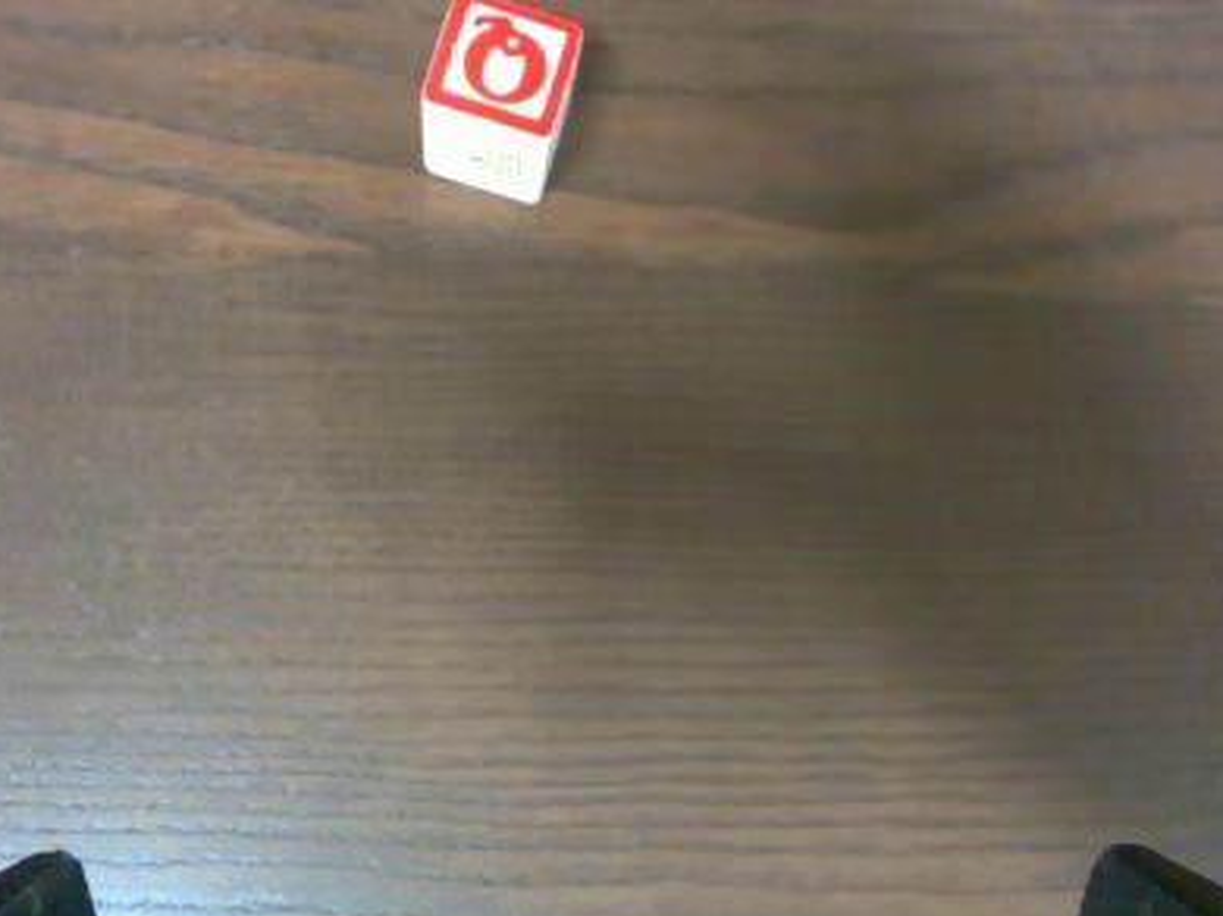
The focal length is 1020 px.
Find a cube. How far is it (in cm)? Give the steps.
Position in the image: (503, 64)
Opposite edges: (427, 75), (566, 115)
Span in the image = √((566 - 427)² + (115 - 75)²) = 145 px
Real span ≈ 3.1 cm
Depth = focal length × real span / span in the image = 1020 × 3.1 / 145 = 21.8 cm
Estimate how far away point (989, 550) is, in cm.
25.0
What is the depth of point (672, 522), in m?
0.24
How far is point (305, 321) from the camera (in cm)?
23.8
